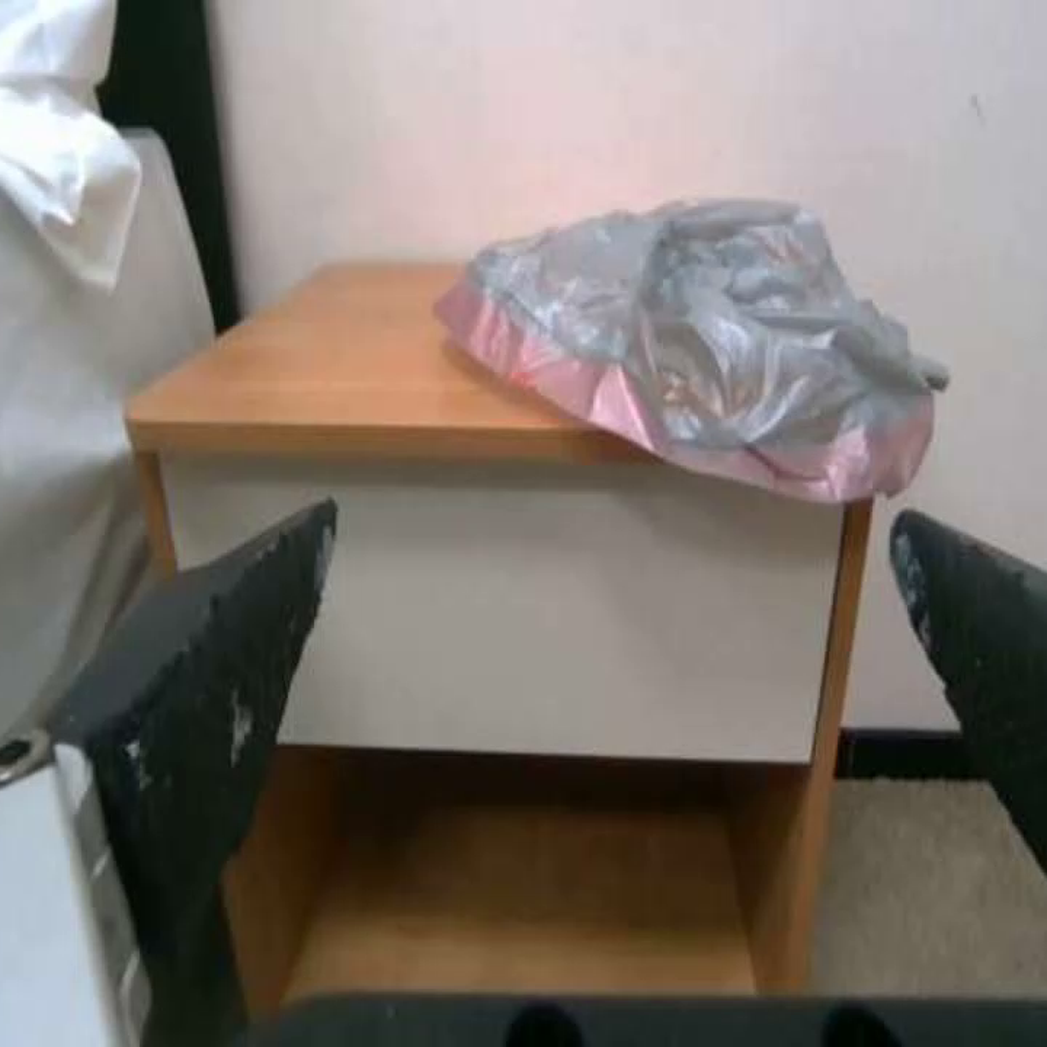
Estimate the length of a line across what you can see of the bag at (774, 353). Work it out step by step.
True span ≈ 21.8 cm
Edge pixels: (529, 237), (932, 428)
Apparent span = sqrt((932 - 529)^2 + (428 - 237)^2) = 446 px
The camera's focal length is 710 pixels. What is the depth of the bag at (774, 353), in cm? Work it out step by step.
Distance from the camera = focal length * true span / apparent span = 710 * 21.8 / 446 = 34.7 cm
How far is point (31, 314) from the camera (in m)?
0.39
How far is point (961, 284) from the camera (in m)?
0.63
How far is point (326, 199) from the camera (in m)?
0.64
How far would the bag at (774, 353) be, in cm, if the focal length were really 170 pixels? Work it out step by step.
Distance from the camera = focal length * true span / apparent span = 170 * 21.8 / 446 = 8.3 cm
